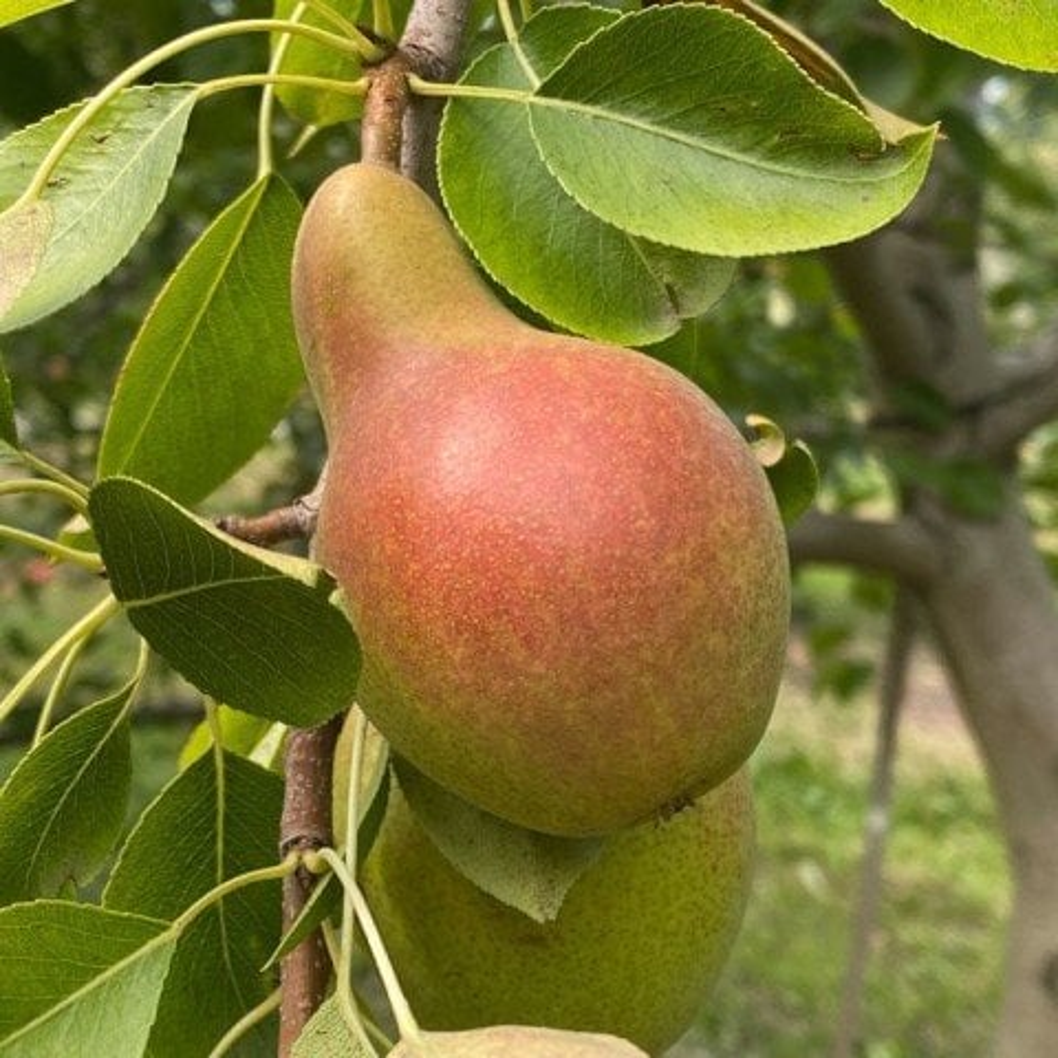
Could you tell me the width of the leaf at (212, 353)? 2.8 centimetres, roughly.
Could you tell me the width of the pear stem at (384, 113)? 0.6 centimetres, roughly.
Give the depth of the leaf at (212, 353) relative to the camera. The leaf at (212, 353) sits about 44.6 centimetres away.
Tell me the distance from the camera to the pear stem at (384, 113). 40.4 centimetres or so.
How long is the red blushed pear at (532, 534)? around 9.6 centimetres
